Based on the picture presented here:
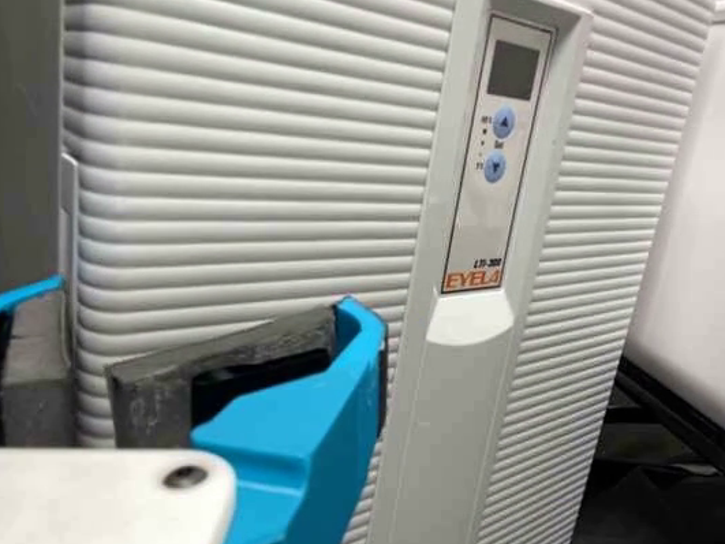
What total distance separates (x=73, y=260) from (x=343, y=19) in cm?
11.4

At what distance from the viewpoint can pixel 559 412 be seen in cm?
35.2

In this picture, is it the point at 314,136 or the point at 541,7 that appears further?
the point at 541,7

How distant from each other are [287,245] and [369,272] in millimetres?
39

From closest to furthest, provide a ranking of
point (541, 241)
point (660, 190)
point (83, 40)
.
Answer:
point (83, 40)
point (541, 241)
point (660, 190)

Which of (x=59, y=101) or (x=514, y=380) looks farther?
(x=514, y=380)

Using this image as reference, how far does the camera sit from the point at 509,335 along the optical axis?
298 mm

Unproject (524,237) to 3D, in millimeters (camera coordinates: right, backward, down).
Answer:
(76, -285, -16)

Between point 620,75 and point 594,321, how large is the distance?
0.437ft

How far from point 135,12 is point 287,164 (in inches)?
2.46

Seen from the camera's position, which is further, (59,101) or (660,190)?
(660,190)

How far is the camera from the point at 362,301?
23.9 cm

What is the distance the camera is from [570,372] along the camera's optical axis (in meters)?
0.346

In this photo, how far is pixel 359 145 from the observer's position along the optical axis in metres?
0.218

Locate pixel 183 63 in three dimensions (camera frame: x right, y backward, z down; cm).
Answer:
(-5.1, -17.6, -6.0)

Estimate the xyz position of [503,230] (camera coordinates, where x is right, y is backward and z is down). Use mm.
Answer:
(64, -278, -19)

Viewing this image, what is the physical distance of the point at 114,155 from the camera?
0.177 metres

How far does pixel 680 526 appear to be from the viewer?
0.474 metres

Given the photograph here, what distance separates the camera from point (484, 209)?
0.266 metres

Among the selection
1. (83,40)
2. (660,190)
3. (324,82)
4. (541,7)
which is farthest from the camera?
(660,190)

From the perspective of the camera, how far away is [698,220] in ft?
1.230

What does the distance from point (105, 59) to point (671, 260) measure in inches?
13.84

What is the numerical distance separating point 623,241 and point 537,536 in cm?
18.9
